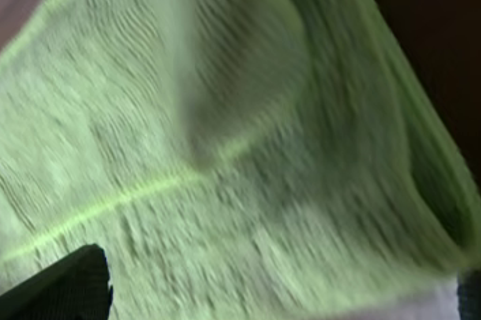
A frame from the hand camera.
Prompt: Sideways, where's the green cloth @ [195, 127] compared to the fingertips?
Response: 2.2 cm left

Prompt: Tell me how much farther the gripper must advance to line up with the green cloth.
Response: around 3.5 cm

Prompt: Up or down in my own frame, to aim at the green cloth?
Response: up

